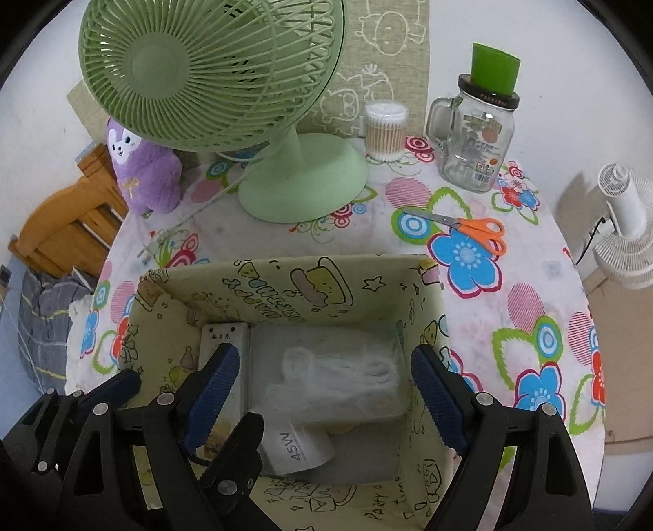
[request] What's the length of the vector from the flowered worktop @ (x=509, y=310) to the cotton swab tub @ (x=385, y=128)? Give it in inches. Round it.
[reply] 10 inches
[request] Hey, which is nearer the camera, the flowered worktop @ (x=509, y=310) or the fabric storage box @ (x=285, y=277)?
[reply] Looks like the fabric storage box.
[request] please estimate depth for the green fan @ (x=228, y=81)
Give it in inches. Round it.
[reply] Around 4 inches.
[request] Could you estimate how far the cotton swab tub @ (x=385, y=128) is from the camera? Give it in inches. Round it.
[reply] The depth is 10 inches.
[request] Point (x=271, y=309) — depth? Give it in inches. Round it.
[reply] Around 7 inches.
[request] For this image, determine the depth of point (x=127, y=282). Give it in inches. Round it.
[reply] Looks like 11 inches.
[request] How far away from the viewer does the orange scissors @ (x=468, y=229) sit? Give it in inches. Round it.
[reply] Maybe 10 inches.
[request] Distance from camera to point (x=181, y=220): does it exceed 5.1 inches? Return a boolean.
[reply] true
